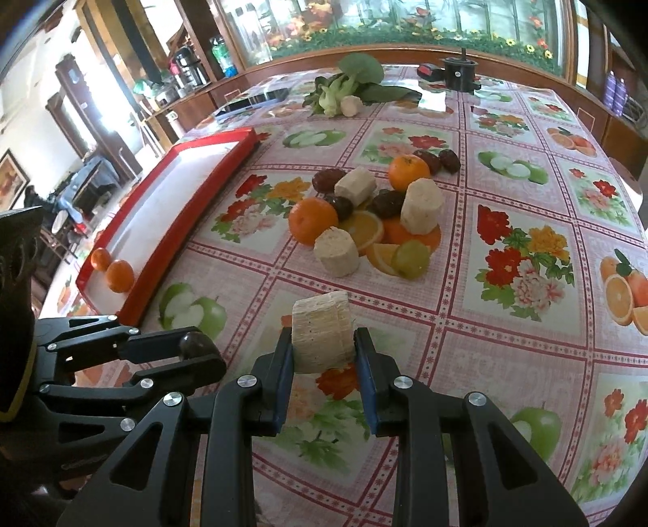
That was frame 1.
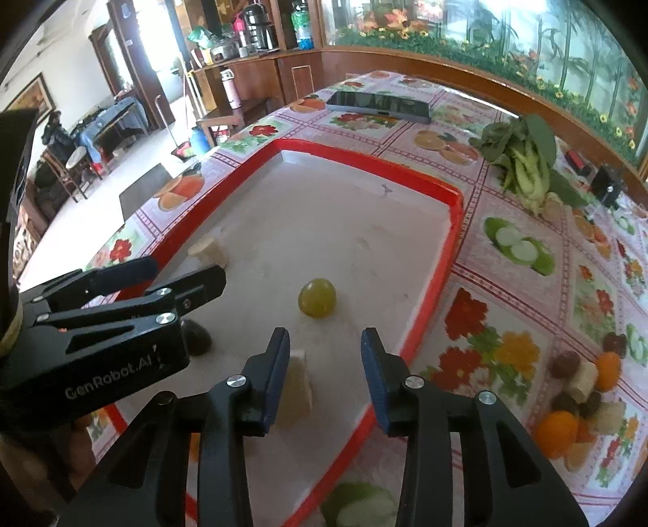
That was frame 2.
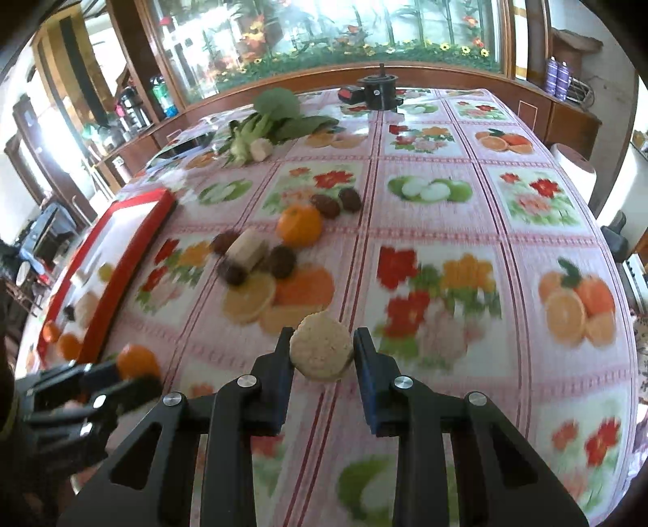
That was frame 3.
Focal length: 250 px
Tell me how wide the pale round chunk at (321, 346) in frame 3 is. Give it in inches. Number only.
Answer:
1.1
